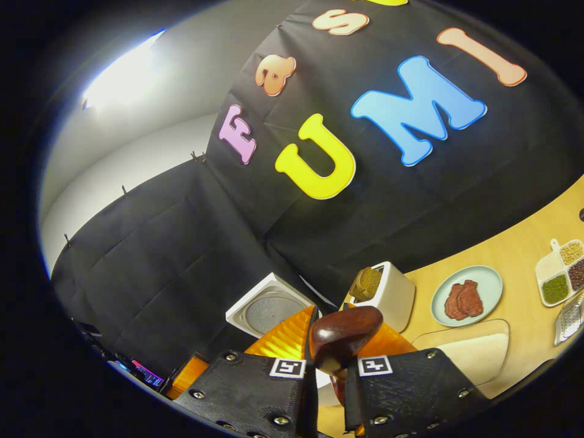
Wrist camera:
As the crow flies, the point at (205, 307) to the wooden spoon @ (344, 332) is 51.8 inches.
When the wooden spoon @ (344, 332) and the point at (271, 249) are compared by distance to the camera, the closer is the wooden spoon @ (344, 332).
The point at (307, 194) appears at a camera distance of 29.5 inches.
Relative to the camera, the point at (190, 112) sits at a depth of 77.9 inches.
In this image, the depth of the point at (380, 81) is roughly 15.7 inches.
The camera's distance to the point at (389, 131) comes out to 18.3 inches.
